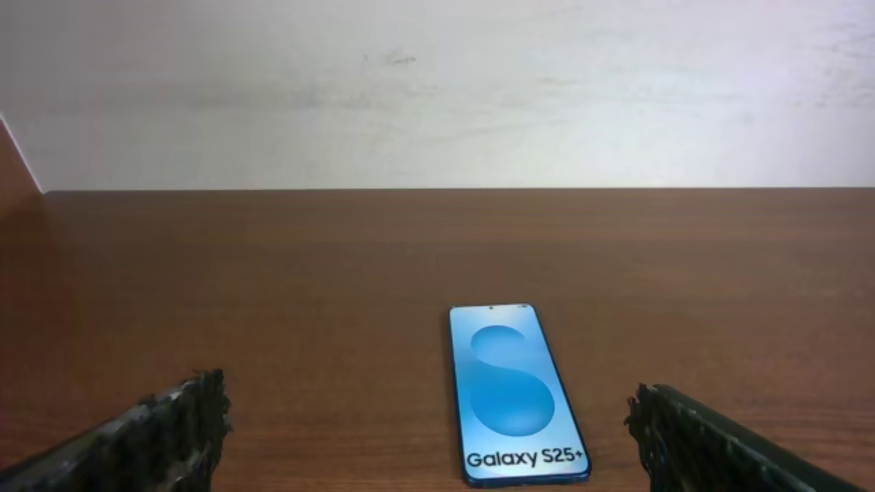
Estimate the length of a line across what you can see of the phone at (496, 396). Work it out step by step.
Real size ~ 7.5 cm
Opposite edges: (457, 400), (563, 390)
Size in pixels = sqrt((563 - 457)**2 + (400 - 390)**2) = 106 px
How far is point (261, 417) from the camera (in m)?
0.298
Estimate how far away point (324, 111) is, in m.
0.584
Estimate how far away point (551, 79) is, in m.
0.561
